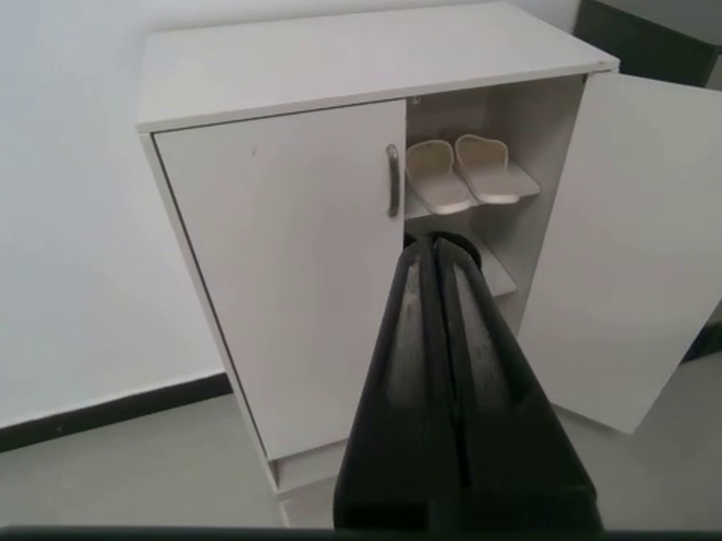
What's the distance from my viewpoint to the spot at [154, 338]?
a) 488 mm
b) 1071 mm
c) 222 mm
b
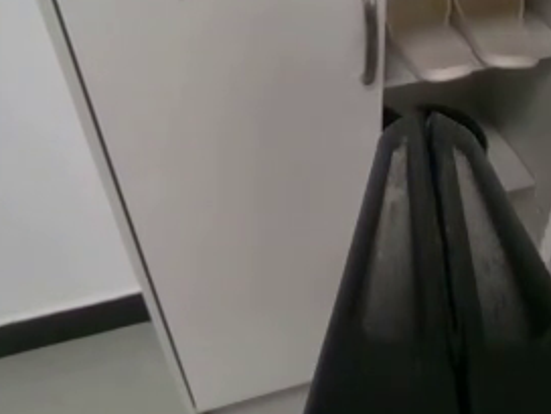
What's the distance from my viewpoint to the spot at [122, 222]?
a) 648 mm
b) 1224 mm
a
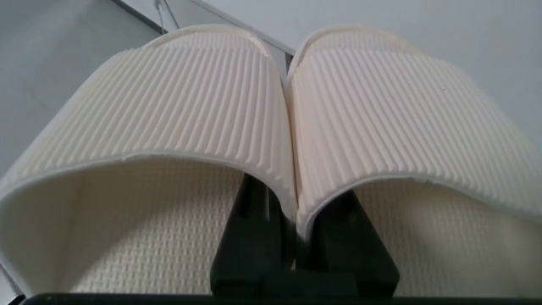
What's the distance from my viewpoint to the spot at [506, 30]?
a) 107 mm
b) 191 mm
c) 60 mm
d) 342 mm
d
